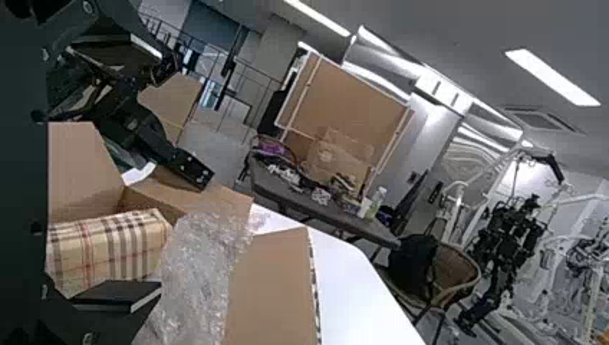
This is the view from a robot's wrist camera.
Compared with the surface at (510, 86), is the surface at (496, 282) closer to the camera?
yep

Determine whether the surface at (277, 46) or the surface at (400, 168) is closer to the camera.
Of the surface at (277, 46) and the surface at (400, 168), nearest the camera position is the surface at (400, 168).

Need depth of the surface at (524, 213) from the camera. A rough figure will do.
The distance from the camera to the surface at (524, 213) is 2.7 m.

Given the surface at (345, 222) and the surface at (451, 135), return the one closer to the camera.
In the depth comparison of the surface at (345, 222) and the surface at (451, 135), the closer one is the surface at (345, 222).

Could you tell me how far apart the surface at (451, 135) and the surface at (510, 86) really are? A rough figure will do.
The vector from the surface at (451, 135) to the surface at (510, 86) has a length of 1.0 m.

